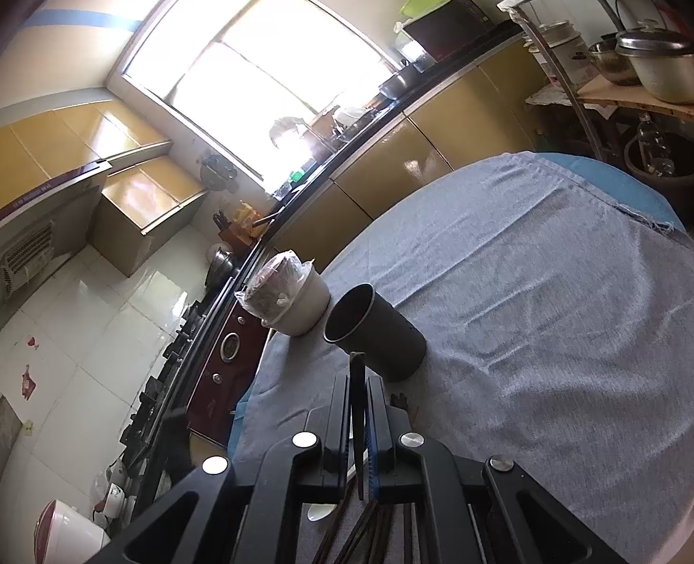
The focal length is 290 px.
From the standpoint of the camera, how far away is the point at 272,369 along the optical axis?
652mm

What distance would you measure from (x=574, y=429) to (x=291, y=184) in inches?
73.84

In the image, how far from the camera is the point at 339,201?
4.066 ft

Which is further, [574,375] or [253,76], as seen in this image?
[253,76]

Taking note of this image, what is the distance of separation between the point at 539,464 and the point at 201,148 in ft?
6.859

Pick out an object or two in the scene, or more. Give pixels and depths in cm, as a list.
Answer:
- single dark chopstick (357,399): 12.2 cm

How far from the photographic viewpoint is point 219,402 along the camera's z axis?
64.8 centimetres

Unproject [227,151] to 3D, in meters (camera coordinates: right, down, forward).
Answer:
(-0.788, -0.880, 1.667)

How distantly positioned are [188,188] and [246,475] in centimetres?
189.7

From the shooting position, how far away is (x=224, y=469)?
2.25 inches

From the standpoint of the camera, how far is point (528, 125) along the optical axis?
986mm

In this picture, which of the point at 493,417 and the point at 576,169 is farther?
the point at 576,169

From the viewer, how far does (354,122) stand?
126.2cm

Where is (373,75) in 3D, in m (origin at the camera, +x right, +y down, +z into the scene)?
(0.152, -1.276, 1.447)

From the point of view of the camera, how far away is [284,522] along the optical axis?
4.3cm

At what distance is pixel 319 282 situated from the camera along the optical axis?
2.123 feet

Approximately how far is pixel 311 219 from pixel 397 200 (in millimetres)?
391

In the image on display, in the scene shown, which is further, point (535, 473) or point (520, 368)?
point (520, 368)
